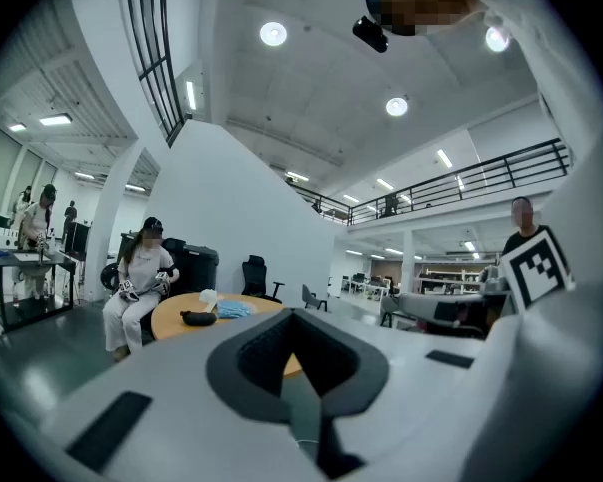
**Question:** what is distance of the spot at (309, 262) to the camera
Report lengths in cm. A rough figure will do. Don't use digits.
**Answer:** Three hundred twenty-six centimetres.

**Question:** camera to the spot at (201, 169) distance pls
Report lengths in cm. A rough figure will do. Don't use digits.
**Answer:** Two hundred thirty centimetres.

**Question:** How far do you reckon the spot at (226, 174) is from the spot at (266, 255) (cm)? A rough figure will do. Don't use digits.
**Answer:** One hundred seventy-five centimetres.

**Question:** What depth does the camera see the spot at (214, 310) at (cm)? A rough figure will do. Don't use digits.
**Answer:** Seventy-nine centimetres.

